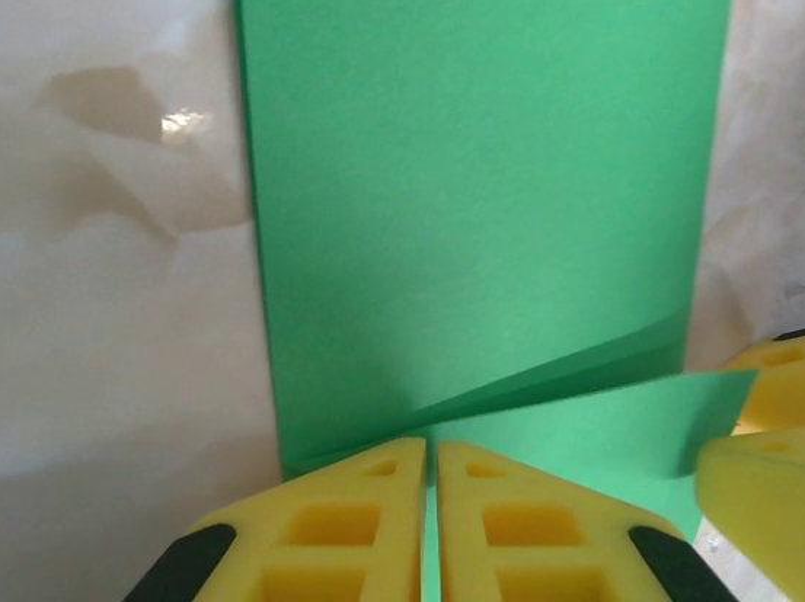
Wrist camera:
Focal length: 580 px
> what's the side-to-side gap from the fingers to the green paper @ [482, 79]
0.7 cm right
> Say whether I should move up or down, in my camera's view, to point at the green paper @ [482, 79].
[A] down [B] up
B
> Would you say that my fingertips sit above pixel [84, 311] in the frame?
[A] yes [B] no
B
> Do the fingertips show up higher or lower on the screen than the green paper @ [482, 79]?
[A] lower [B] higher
A
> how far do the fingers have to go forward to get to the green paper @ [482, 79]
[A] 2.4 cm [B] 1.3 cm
A
